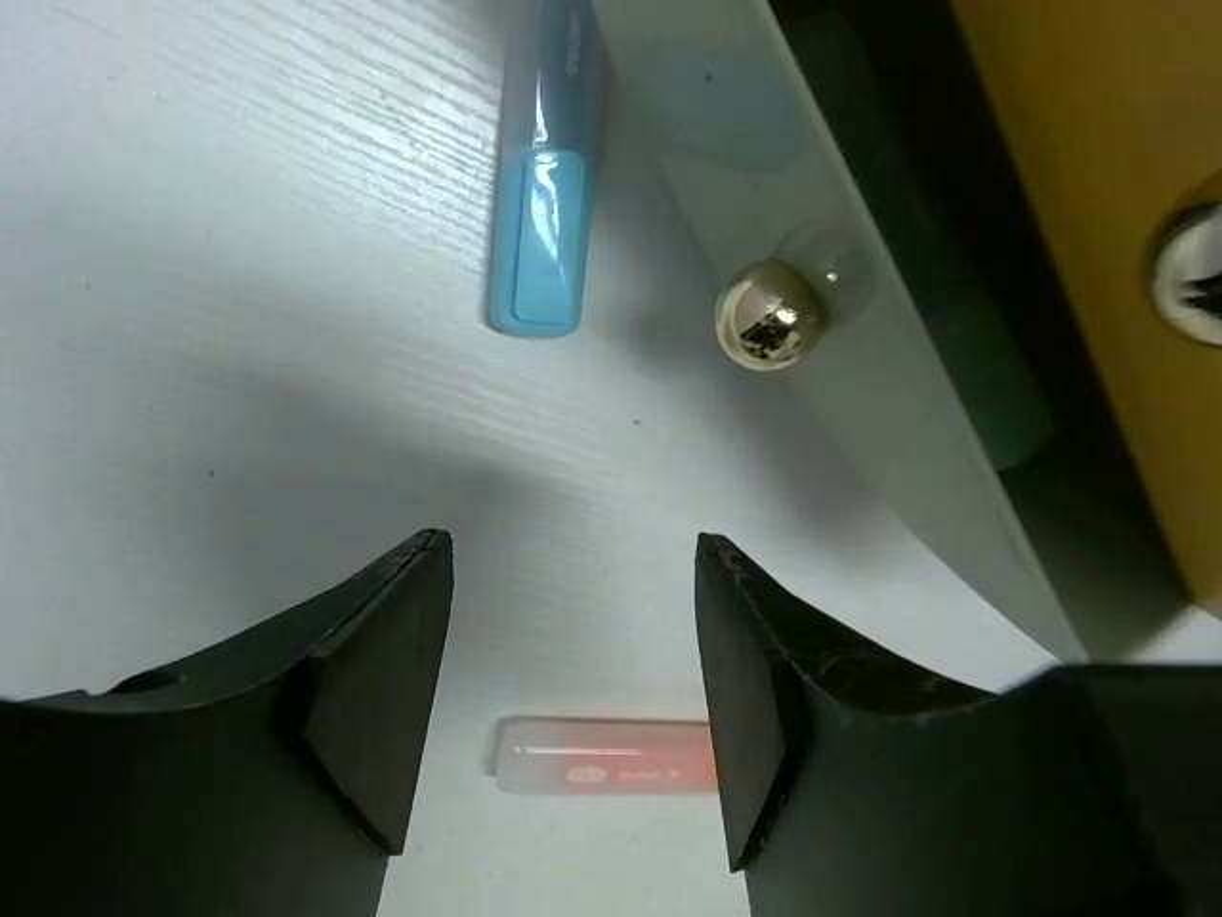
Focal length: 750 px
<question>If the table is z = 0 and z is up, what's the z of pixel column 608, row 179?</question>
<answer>0.0 centimeters</answer>
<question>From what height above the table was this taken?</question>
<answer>20.4 centimeters</answer>
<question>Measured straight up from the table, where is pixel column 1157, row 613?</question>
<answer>9.2 centimeters</answer>
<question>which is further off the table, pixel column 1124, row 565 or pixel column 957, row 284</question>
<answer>Pixel column 1124, row 565</answer>
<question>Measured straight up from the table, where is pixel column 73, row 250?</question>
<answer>0.0 centimeters</answer>
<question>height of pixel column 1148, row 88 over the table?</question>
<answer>12.4 centimeters</answer>
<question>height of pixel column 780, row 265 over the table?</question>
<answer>6.3 centimeters</answer>
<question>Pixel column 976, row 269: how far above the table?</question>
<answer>5.1 centimeters</answer>
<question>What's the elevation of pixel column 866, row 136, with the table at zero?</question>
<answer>4.6 centimeters</answer>
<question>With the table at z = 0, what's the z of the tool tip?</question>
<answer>7.0 centimeters</answer>
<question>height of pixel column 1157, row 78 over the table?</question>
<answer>12.6 centimeters</answer>
